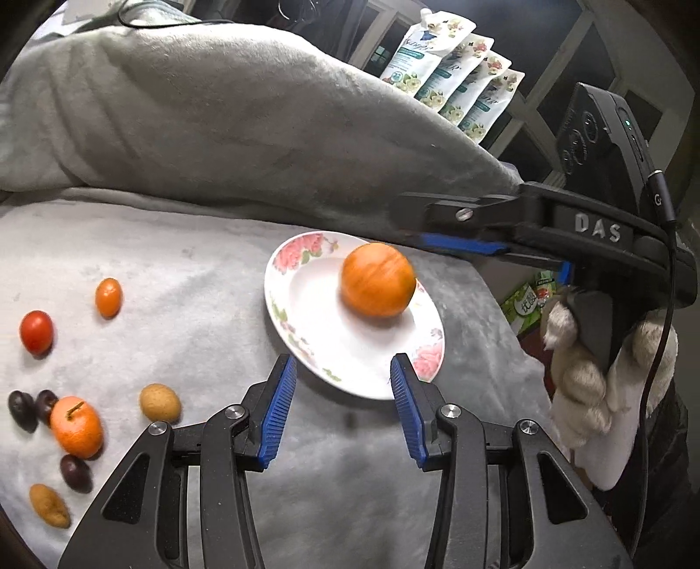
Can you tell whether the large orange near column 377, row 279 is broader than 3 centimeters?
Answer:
yes
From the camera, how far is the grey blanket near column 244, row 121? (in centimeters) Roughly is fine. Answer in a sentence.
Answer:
The depth of the grey blanket near column 244, row 121 is 19 centimeters.
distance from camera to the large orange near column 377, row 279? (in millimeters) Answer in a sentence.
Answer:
The z-distance from the camera to the large orange near column 377, row 279 is 225 millimeters.
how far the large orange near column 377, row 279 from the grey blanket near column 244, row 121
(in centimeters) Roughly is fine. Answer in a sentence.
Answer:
Measured in 3D, the distance from the large orange near column 377, row 279 to the grey blanket near column 244, row 121 is 19 centimeters.
